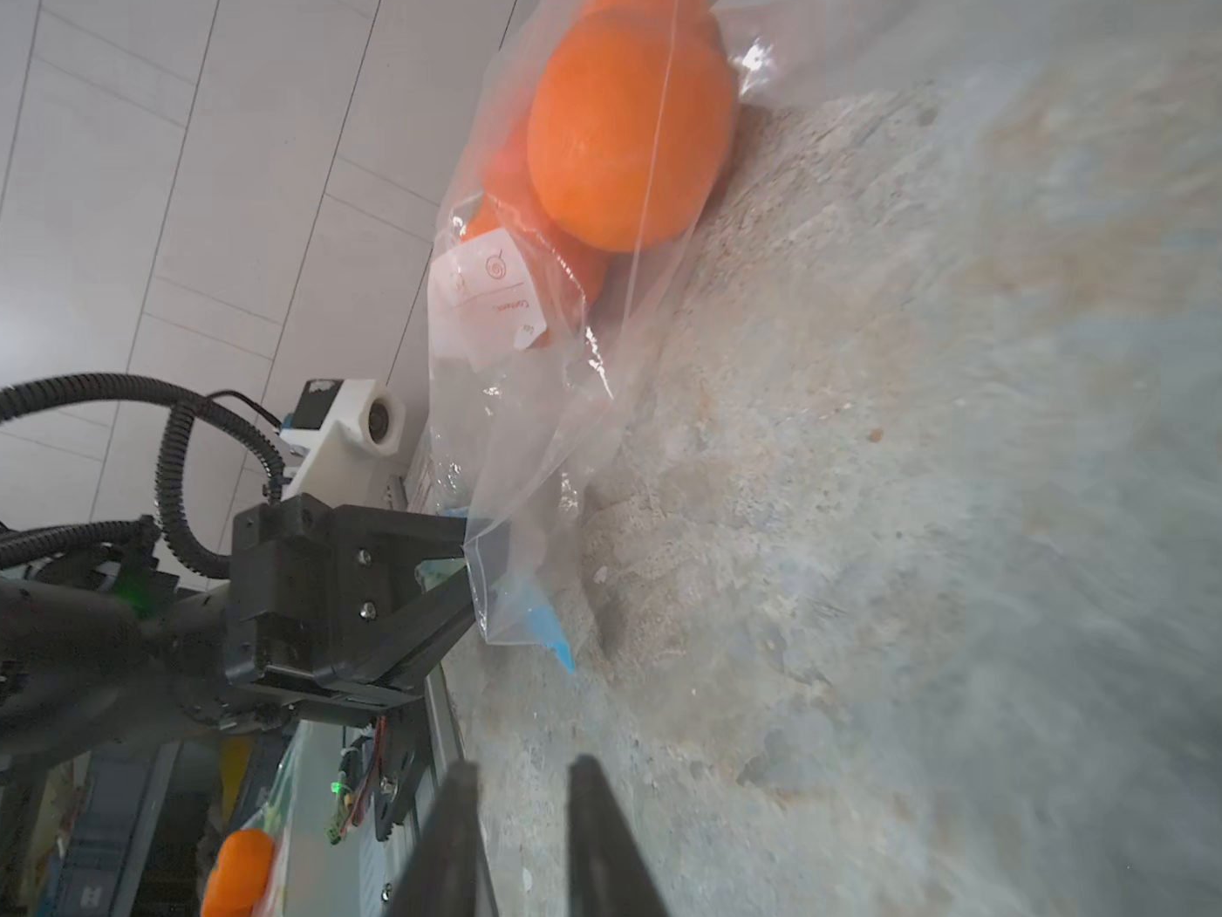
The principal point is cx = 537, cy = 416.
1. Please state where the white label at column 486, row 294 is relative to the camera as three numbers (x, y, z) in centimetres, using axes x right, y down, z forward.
(-1.9, -5.8, 26.0)
